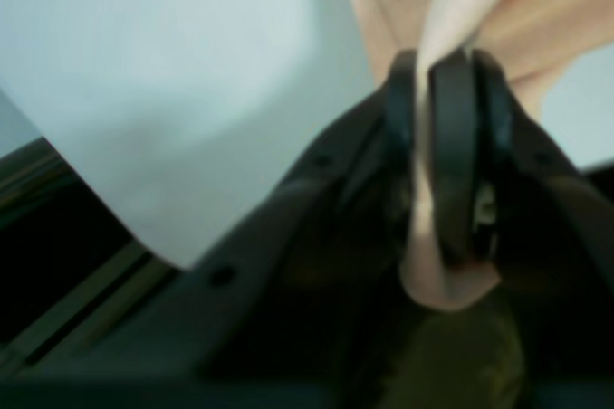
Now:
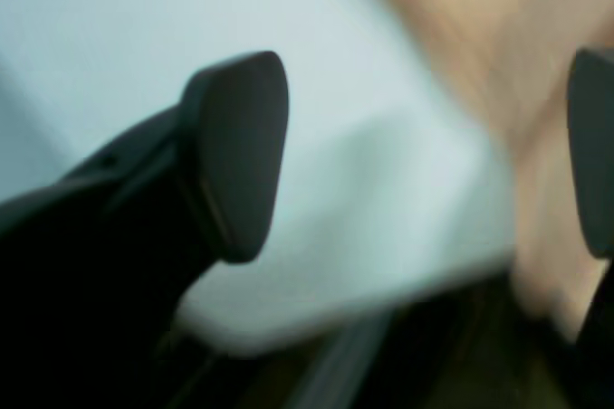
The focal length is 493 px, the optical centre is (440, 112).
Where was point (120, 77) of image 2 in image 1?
[50, 0]
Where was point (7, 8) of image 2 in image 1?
out of view
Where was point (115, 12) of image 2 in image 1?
out of view
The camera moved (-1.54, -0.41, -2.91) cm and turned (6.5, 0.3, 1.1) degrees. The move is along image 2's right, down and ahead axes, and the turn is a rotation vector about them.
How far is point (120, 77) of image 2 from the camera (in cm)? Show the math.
Same point in image 1: (50, 0)
Lens distortion: small
Without the rotation = (50, 0) rotated by (-6.5, -0.3, -1.1) degrees = (51, 65)
Shift in x = 51 − 120 = -69 px
Pixels from centre = 51 − 440 = -389 px
Depth = (focal length × move right − pixels from centre × move ahead) ÷ shift = (493 × (-1.54) − (-389) × (-2.91)) ÷ (-69) = (-759.22 − 1131.99) ÷ (-69) = -1891.21 ÷ (-69) = 27.4 cm
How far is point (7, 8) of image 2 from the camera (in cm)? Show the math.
Same point in image 1: out of view, so can't triangulate
Depth by eye ≈ 26.5 cm
